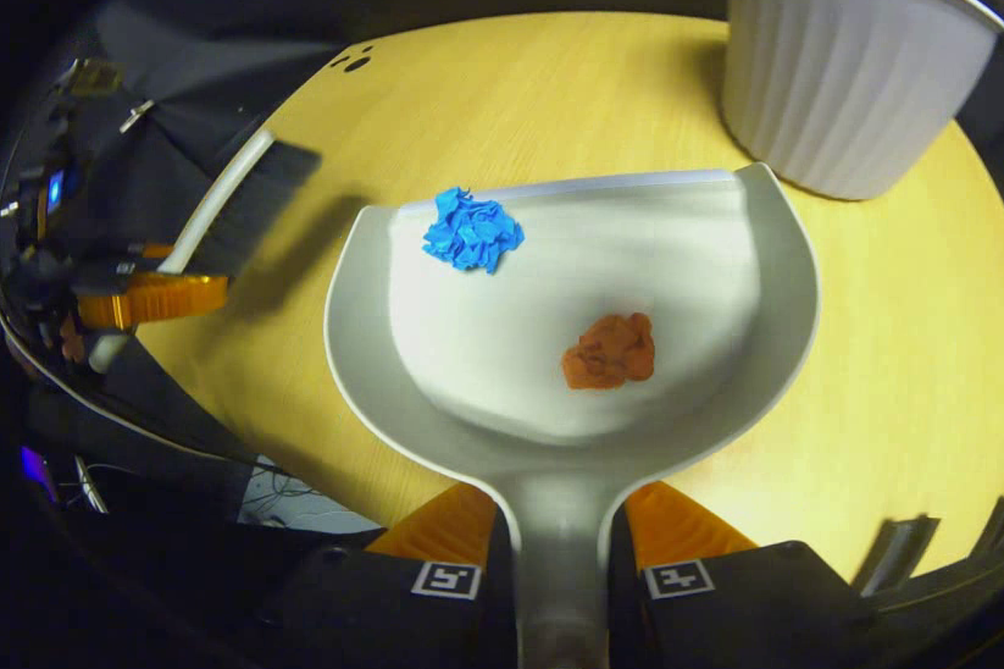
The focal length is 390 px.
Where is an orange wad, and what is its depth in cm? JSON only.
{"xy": [610, 350], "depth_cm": 15.9}
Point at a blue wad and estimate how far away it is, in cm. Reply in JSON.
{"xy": [472, 230], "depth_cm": 17.9}
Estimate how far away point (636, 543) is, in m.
0.081
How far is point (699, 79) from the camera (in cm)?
25.9
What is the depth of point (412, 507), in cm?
16.5
